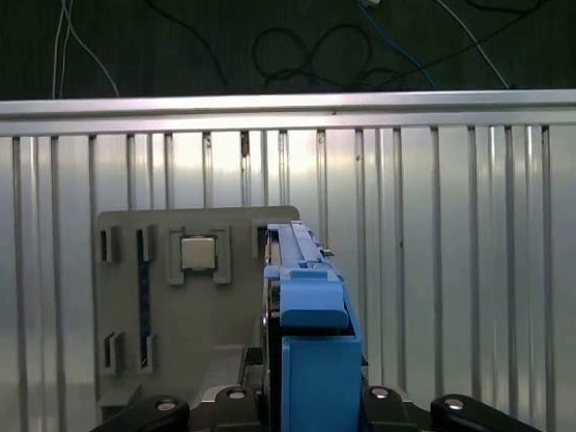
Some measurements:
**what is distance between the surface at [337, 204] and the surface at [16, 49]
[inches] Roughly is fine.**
51 in.

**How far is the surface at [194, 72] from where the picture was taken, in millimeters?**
1249 mm.

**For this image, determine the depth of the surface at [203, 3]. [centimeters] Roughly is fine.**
124 cm.

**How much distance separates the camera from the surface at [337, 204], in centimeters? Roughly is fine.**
43 cm.

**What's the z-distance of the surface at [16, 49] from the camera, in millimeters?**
1228 mm.

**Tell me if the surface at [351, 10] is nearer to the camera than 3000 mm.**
Yes.

